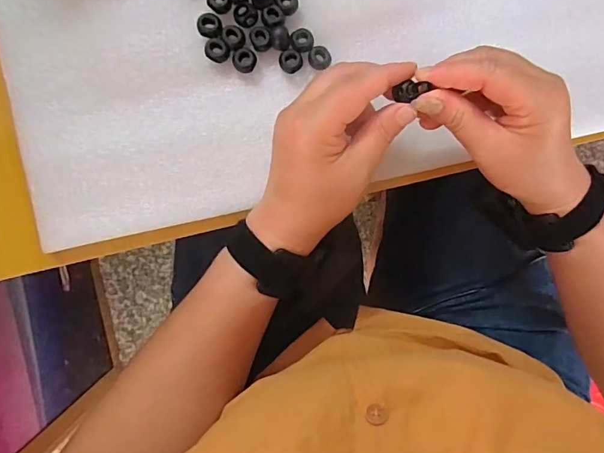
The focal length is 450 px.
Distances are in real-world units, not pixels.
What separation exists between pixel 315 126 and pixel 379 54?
11.9 cm

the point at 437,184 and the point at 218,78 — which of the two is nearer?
the point at 218,78

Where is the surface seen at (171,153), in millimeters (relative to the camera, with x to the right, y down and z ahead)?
(-95, -55, 354)

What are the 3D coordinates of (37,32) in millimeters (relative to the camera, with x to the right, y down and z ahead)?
(-185, -140, 346)

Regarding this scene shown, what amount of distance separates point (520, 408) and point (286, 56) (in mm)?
285

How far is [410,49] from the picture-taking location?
0.35 m

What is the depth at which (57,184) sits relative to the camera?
34.9cm

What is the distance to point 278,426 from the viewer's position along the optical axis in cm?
25.6

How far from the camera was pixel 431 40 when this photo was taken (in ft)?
1.15

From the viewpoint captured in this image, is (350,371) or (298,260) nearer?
(350,371)

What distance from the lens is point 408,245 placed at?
498mm

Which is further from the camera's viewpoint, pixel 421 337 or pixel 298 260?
pixel 421 337

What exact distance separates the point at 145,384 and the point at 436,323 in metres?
0.23

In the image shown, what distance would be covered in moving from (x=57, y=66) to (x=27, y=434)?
1.431 ft

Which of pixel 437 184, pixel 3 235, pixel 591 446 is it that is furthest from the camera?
pixel 437 184

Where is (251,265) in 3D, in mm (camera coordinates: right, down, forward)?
(-32, 26, 318)

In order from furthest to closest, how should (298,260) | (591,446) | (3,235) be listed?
(3,235) > (298,260) > (591,446)

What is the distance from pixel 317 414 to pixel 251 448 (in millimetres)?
37

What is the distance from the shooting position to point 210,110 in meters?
0.35

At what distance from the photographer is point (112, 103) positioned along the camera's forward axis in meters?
0.35

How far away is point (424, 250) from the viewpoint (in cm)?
47.9

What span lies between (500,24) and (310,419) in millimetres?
336

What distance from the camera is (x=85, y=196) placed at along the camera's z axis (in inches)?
13.77
